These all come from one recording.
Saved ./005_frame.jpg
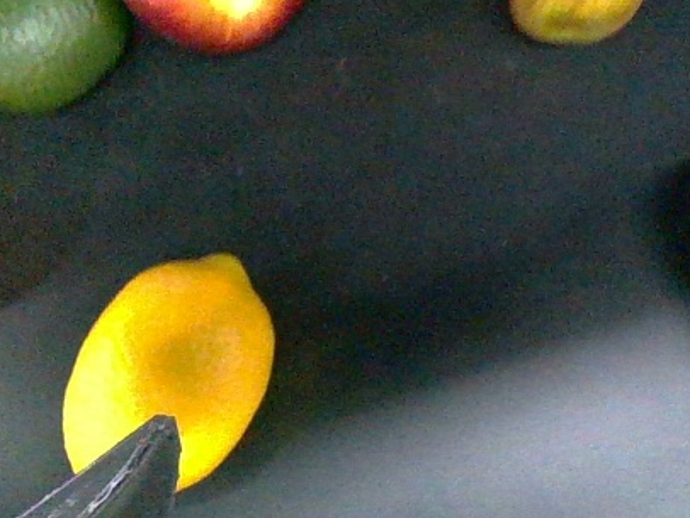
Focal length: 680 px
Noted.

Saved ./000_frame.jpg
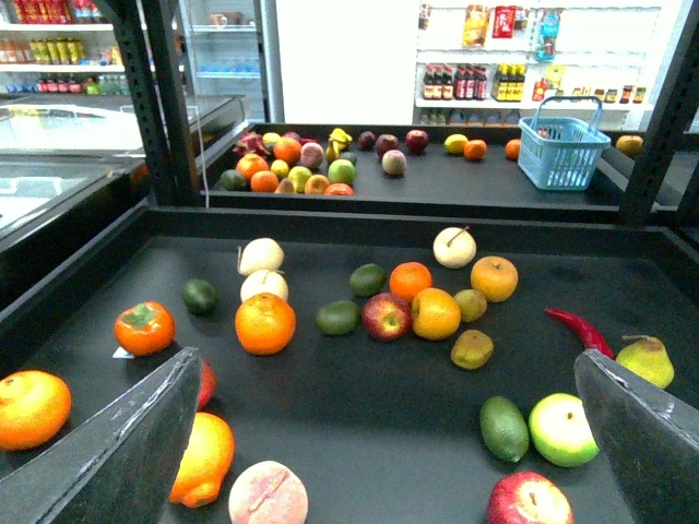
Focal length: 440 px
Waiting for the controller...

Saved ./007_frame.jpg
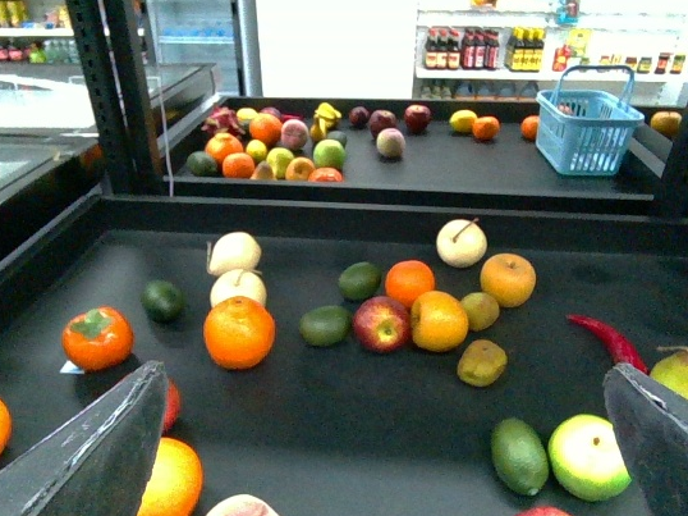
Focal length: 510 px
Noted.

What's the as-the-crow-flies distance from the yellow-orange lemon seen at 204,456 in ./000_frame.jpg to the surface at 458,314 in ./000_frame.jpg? 44.3 centimeters.
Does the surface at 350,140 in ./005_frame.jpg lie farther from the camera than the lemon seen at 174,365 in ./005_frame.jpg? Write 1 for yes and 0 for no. 1
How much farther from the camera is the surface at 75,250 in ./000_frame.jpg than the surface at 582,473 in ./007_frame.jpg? 41.1 centimeters.
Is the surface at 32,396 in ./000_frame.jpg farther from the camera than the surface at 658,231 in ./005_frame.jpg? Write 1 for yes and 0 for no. 1
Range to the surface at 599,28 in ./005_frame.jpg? 25.9 centimeters.
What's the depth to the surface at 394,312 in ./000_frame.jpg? 71.8 centimeters.
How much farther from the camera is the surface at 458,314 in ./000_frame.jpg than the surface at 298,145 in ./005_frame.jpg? 43.3 centimeters.
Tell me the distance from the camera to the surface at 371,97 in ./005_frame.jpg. 29.5 centimeters.
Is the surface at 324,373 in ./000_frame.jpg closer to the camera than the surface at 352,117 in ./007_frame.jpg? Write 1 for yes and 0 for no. 1
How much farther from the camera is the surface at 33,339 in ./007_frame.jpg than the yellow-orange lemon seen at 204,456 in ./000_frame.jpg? 27.4 centimeters.
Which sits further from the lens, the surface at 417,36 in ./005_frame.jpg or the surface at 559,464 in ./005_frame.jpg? The surface at 417,36 in ./005_frame.jpg.
